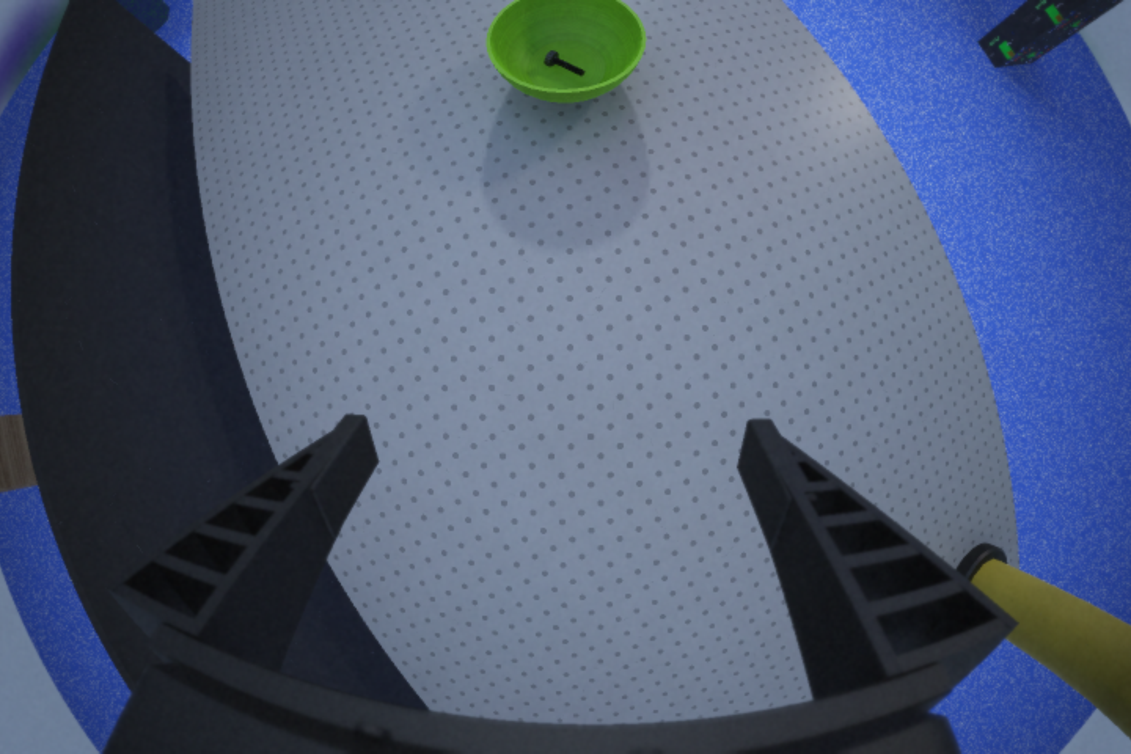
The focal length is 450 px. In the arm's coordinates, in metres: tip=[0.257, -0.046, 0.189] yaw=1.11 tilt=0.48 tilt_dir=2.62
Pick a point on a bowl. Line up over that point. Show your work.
Bowl: pixel (575, 40)
Going straight down, the gripper lands at: (566, 404)
Offset right in the image ~ 0.004 m
Offset up in the image ~ 0.305 m
Image right, in the arm's axes = (cos(yaw), sin(yaw)) = (cos(1.11), sin(1.11)) = (0.445, 0.896)
Image up, in the arm's axes = (-sin(yaw), cos(yaw)) = (-0.896, 0.445)
Move = offset right * image right + offset up * image up = 0.004 * (0.445, 0.896) + 0.305 * (-0.896, 0.445) = (-0.272, 0.139) m
New position = tip + move = (0.257, -0.046) + (-0.272, 0.139) = (-0.015, 0.093) m
Distance to move = sqrt((-0.272)**2 + 0.139**2) = 0.305 m
Lined up before moving (within 0.02 m)? 0.305 >= 0.02, so no
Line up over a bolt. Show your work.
Bolt: pixel (561, 63)
Going straight down, the gripper lands at: (566, 404)
Offset right in the image ~ -0.007 m
Offset up in the image ~ 0.271 m
Image right, in the arm's axes = (cos(yaw), sin(yaw)) = (cos(1.11), sin(1.11)) = (0.445, 0.896)
Image up, in the arm's axes = (-sin(yaw), cos(yaw)) = (-0.896, 0.445)
Move = offset right * image right + offset up * image up = -0.007 * (0.445, 0.896) + 0.271 * (-0.896, 0.445) = (-0.246, 0.114) m
New position = tip + move = (0.257, -0.046) + (-0.246, 0.114) = (0.011, 0.068) m
Distance to move = sqrt((-0.246)**2 + 0.114**2) = 0.271 m
Lined up before moving (within 0.02 m)? 0.271 >= 0.02, so no
